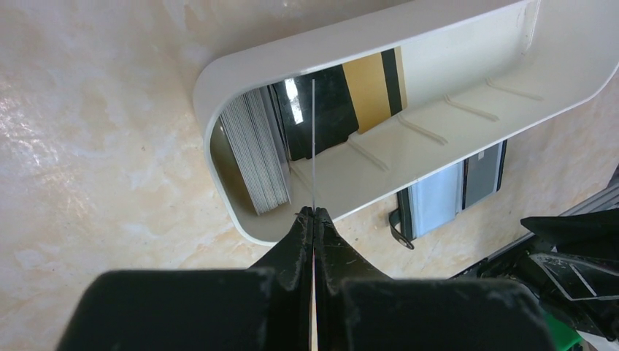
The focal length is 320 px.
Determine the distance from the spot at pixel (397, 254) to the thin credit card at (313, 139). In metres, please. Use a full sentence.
Between the spot at pixel (397, 254) and the thin credit card at (313, 139), the distance is 0.227 metres.
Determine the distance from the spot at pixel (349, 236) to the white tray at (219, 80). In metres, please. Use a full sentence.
Between the spot at pixel (349, 236) and the white tray at (219, 80), the distance is 0.234 metres.
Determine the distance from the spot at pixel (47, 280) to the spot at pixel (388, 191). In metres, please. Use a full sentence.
Between the spot at pixel (47, 280) and the spot at pixel (388, 191), the distance is 0.252 metres.
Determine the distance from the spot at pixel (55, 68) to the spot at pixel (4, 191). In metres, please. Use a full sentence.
Between the spot at pixel (55, 68) and the spot at pixel (4, 191), the distance is 0.083 metres.
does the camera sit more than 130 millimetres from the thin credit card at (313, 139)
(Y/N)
Y.
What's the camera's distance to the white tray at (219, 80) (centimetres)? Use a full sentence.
The range from the camera to the white tray at (219, 80) is 16.1 centimetres.
